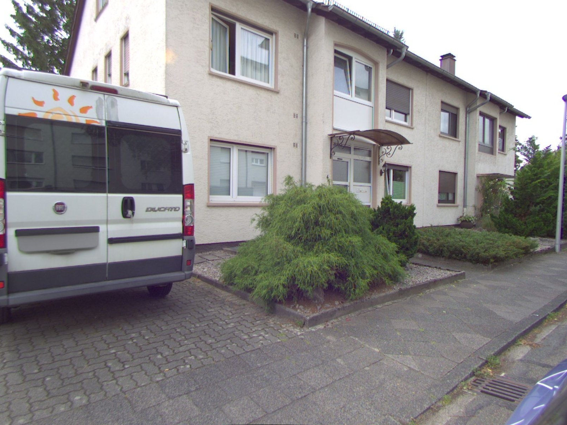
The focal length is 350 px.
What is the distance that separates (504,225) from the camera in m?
12.7

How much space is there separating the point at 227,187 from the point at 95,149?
4690 mm

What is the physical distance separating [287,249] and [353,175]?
612 centimetres

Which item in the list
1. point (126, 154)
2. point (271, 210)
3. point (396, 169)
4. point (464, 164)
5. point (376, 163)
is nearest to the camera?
point (126, 154)

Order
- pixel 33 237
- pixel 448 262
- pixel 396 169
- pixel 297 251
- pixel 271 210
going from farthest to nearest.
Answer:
pixel 396 169 > pixel 448 262 > pixel 271 210 > pixel 297 251 > pixel 33 237

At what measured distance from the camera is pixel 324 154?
8974 mm

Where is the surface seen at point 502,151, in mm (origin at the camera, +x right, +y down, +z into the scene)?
(11460, -3091, 19036)

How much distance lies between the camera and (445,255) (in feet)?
27.4

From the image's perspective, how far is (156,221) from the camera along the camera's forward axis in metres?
3.95

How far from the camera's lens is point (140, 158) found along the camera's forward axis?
12.3ft

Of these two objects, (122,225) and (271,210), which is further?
(271,210)

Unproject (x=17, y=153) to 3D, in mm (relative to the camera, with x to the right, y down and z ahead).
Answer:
(-2388, -507, 3045)

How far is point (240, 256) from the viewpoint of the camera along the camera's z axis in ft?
17.4

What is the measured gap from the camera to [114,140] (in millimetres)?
3552

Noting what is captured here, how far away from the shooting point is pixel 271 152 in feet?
29.1

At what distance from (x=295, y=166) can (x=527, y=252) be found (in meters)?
6.22

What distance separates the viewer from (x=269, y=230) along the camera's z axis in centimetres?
519

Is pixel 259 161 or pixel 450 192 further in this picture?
pixel 450 192

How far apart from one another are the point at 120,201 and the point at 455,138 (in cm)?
1511

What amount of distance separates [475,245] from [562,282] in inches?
60.9

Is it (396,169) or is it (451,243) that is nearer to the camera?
(451,243)

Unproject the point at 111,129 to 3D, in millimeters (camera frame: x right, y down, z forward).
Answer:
(-1791, -833, 3568)

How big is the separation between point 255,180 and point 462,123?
454 inches
